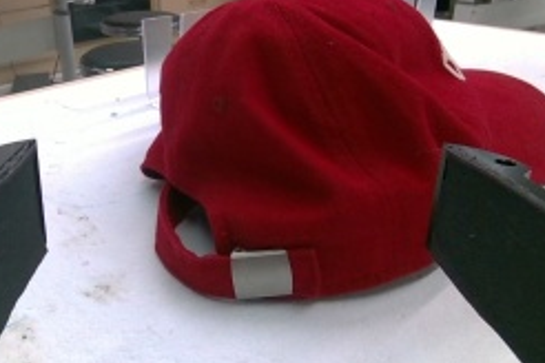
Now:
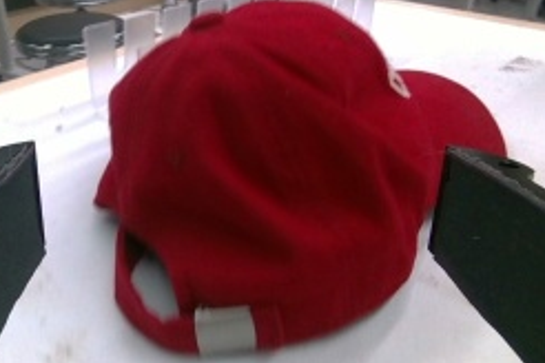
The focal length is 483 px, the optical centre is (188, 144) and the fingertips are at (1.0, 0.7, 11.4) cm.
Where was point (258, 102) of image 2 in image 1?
[303, 51]
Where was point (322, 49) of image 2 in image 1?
[370, 14]
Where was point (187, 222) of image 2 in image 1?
[228, 169]
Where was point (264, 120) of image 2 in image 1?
[308, 68]
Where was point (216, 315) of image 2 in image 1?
[252, 253]
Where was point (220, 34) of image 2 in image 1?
out of view
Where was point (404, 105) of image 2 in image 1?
[458, 84]
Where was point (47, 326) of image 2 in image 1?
[88, 268]
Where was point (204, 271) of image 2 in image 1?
[243, 212]
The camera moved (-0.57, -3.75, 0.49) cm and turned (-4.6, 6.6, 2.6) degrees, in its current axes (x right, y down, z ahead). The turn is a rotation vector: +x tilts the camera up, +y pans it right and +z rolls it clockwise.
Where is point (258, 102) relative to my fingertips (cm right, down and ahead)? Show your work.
Match in image 1: (303, 51)
Lens distortion: small
Corrected for the turn = (303, 51) rotated by (4.6, -6.6, -2.6) degrees = (242, 8)
Disparity in y = 8 - 102 = -94 px
Pixels from centre = 8 - 144 = -136 px
Depth = (focal length * move down - pixels from centre * move ahead) / disparity = (483 * (-3.75) - (-136) * 0.49) / (-94) = (-1811.25 - (-66.64)) / (-94) = -1744.61 / (-94) = 18.6 cm
Right of the camera = (x - centre x) * depth / focal length = (258 - 188) * 18.6 / 483 = 2.7 cm
Down from the camera = (y - centre y) * depth / focal length = (102 - 144) * 18.6 / 483 = -1.6 cm
From the fingertips = (right, down, depth) - fingertips = (2.7, -1.6, 18.6) - (1.0, 0.7, 11.4) = (1.7, -2.3, 7.2) cm
Between the fingers? no
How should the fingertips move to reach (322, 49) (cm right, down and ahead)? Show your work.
Match in image 1: (370, 14)
Lens distortion: small
Corrected for the turn = (370, 14) rotated by (4.6, -6.6, -2.6) degrees = (306, -30)
Disparity in y = -30 - 49 = -79 px
Pixels from centre = -30 - 144 = -174 px
Depth = (focal length * move down - pixels from centre * move ahead) / disparity = (483 * (-3.75) - (-174) * 0.49) / (-79) = (-1811.25 - (-85.26)) / (-79) = -1725.99 / (-79) = 21.8 cm
Right of the camera = (x - centre x) * depth / focal length = (322 - 188) * 21.8 / 483 = 6.0 cm
Down from the camera = (y - centre y) * depth / focal length = (49 - 144) * 21.8 / 483 = -4.3 cm
From the fingertips = (right, down, depth) - fingertips = (6.0, -4.3, 21.8) - (1.0, 0.7, 11.4) = (5.0, -5.0, 10.4) cm
Between the fingers? no
